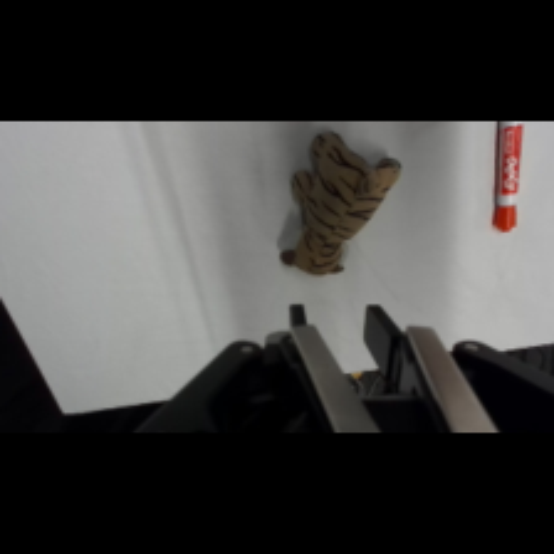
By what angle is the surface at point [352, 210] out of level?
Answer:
8 degrees
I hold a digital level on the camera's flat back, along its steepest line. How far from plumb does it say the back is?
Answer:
71 degrees
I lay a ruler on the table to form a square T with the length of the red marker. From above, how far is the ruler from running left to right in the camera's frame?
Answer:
13 degrees
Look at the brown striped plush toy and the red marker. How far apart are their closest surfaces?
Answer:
108mm
